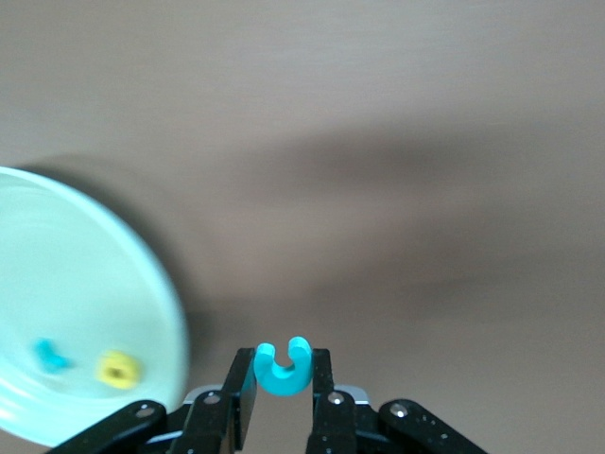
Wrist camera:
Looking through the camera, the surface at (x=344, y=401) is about 12 centimetres away.
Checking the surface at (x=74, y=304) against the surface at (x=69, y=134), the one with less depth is the surface at (x=69, y=134).
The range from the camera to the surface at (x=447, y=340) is 21 centimetres.
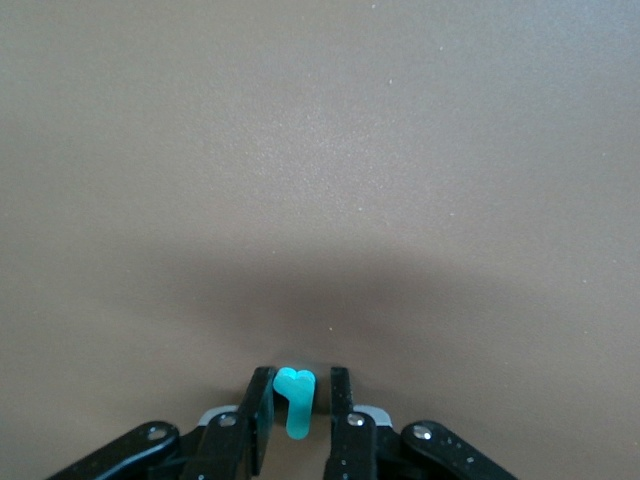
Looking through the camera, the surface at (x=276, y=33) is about 15 centimetres away.
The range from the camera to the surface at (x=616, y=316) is 15 centimetres.
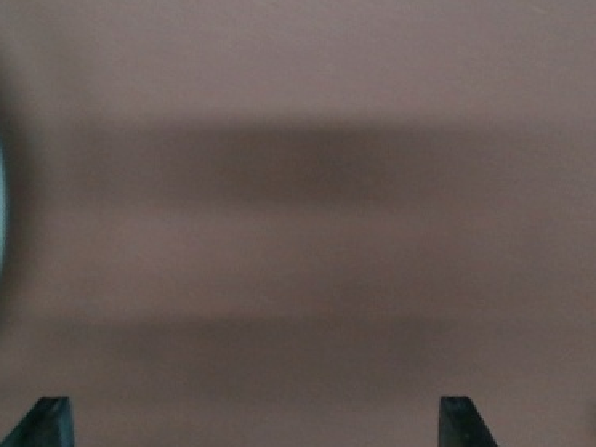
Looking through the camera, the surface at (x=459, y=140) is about 22 centimetres away.
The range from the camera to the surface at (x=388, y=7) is 20 centimetres.
